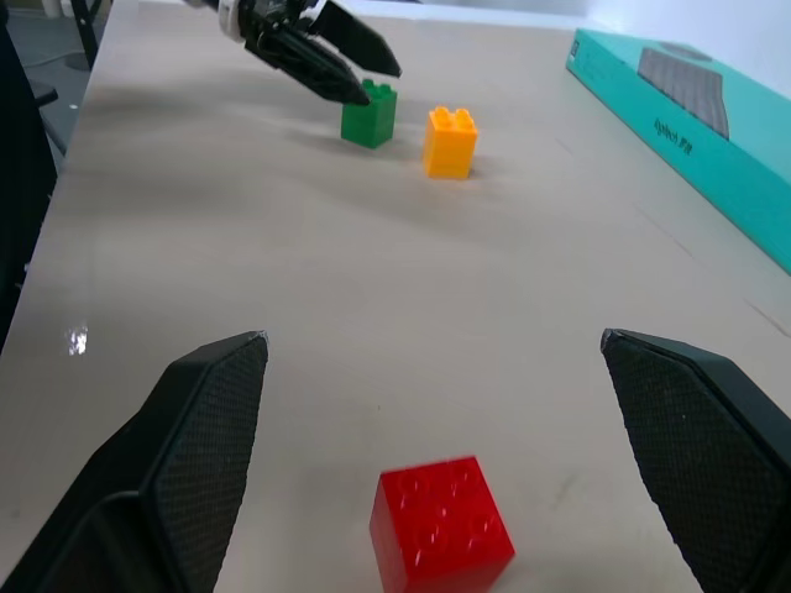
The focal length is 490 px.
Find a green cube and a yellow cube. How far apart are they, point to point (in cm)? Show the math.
Green cube: pixel (366, 126), depth ≈ 34.6 cm
Yellow cube: pixel (451, 132), depth ≈ 32.1 cm
Difference in the image plane ≈ 5.9 cm
Depth difference = 34.6 - 32.1 = 2.5 cm
Total distance = √(difference in the image plane² + depth difference²) = √(5.9² + 2.5²) = 6.4 cm
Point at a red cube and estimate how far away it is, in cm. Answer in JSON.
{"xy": [440, 538], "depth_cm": 12.7}
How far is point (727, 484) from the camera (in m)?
0.066
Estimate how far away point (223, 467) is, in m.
0.075
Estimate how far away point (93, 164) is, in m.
0.296
